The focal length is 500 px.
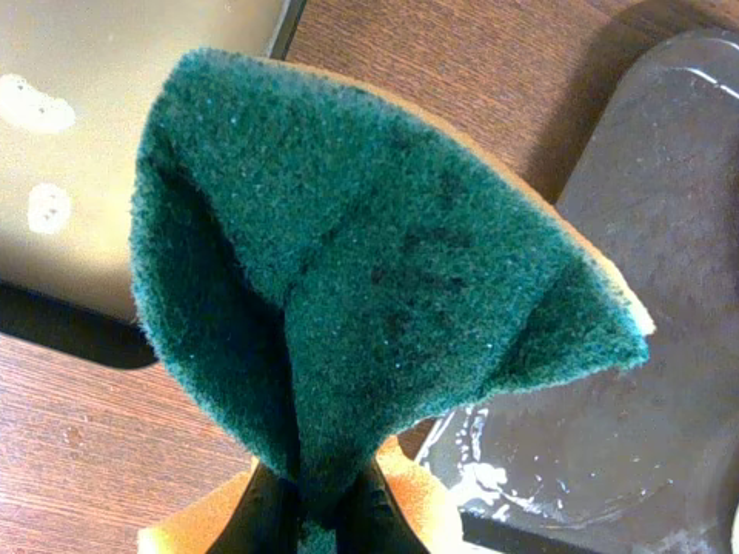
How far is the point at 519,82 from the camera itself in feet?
0.82

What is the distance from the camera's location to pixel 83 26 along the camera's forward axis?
0.20 m

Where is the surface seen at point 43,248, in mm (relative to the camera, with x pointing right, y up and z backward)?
(-151, 13, -218)

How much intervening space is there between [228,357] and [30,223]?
0.641 feet

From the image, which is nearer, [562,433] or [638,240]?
[638,240]

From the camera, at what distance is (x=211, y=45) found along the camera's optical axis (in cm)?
21.3

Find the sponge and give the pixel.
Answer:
(368, 262)

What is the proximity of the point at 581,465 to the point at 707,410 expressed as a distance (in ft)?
0.28

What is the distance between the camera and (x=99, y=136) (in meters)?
0.21

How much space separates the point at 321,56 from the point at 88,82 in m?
0.10

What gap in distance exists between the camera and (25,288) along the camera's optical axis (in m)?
0.22

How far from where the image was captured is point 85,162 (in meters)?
0.21

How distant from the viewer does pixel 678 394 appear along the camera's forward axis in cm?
31.9

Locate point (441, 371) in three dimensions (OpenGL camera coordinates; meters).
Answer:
(0.010, -0.014, -0.075)

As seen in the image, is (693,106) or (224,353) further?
(693,106)

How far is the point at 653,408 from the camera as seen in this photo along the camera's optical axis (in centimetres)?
31.8

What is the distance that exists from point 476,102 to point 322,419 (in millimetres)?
211
